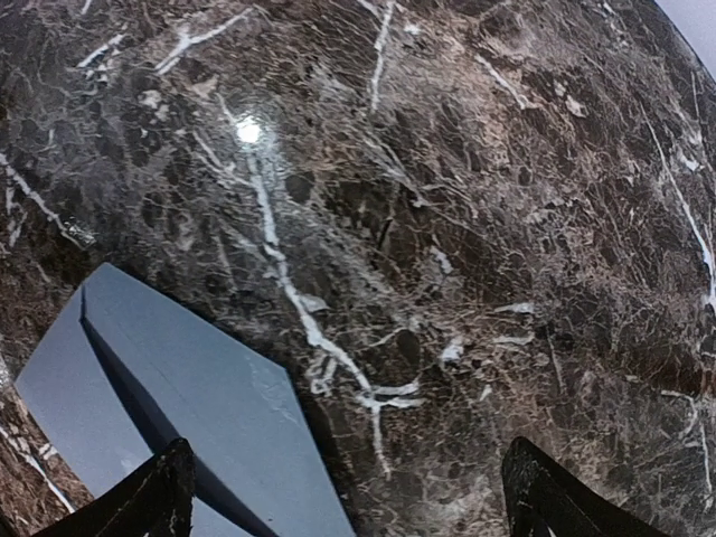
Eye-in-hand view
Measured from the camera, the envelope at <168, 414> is 18.6 centimetres away.
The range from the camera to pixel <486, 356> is 18.8 centimetres.
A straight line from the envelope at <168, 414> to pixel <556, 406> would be 21.8 centimetres long.
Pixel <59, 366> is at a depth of 18.0 centimetres.
